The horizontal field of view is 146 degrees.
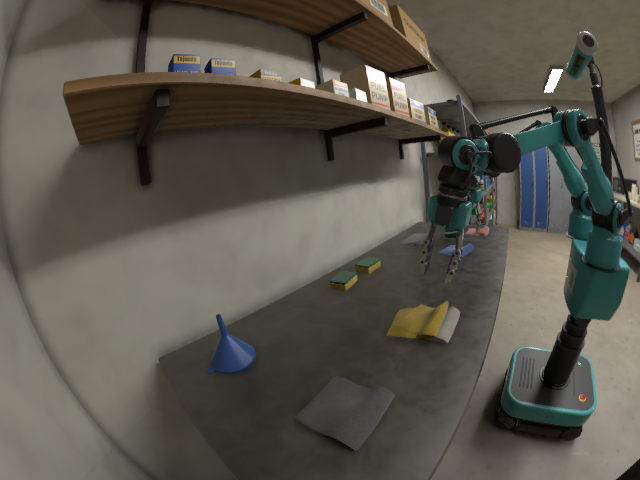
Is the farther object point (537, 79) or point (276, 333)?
point (537, 79)

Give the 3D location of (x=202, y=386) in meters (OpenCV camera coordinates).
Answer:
(-0.255, 0.317, 0.440)

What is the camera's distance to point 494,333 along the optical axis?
152.7 cm

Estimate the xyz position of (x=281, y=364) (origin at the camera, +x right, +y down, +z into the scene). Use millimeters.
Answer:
(-86, 277, 510)

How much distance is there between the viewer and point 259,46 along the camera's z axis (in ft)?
2.24

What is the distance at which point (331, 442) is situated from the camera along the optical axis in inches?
11.99

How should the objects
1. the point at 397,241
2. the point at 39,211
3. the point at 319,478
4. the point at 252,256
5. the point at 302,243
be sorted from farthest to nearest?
the point at 397,241 > the point at 302,243 > the point at 252,256 > the point at 39,211 > the point at 319,478

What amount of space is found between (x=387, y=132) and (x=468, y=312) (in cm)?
91.1

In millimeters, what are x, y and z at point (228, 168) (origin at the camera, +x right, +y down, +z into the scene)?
(-267, -209, 681)

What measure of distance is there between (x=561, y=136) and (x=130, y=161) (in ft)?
3.59

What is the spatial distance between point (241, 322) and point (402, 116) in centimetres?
89.9

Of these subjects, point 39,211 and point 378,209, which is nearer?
point 39,211

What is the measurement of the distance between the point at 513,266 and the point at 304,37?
10.603ft

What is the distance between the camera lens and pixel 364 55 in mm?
1056

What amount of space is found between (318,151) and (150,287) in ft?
2.48

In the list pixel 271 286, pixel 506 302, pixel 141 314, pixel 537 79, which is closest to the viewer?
pixel 141 314

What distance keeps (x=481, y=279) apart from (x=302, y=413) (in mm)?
713

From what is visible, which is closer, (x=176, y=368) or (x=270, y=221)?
(x=176, y=368)

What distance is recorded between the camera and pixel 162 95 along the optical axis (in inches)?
11.49

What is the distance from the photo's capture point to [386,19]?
0.75m

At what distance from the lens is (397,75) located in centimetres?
128.5

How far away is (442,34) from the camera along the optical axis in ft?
5.44

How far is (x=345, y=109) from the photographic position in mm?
644
